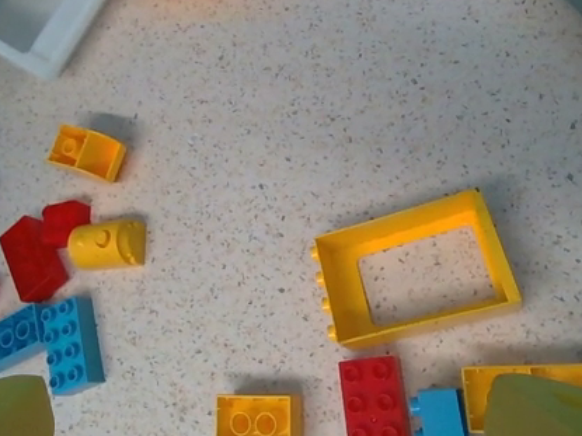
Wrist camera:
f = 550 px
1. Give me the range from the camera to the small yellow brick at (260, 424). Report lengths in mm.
320 mm
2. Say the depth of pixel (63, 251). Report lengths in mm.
430 mm
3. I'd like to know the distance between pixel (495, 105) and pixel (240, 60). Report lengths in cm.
18.9 cm
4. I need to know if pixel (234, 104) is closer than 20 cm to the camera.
no
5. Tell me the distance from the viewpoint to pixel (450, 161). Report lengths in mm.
341 mm
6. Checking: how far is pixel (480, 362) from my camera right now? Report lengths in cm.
30.6 cm
